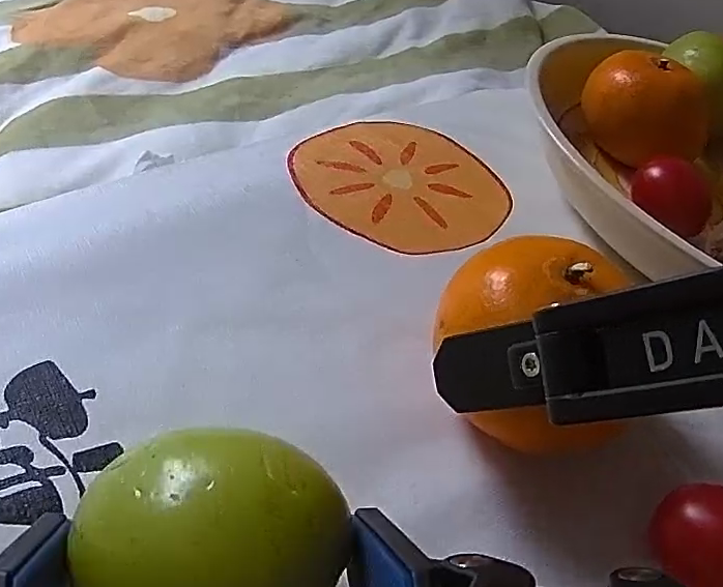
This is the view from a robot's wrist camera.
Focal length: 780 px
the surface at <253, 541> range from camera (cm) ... 11.9
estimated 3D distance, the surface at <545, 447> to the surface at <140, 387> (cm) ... 11.0
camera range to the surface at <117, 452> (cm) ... 18.8
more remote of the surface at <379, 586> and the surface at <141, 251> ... surface at <141, 251>
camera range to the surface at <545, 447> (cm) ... 19.2
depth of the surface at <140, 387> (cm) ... 20.4
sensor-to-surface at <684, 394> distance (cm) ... 11.6
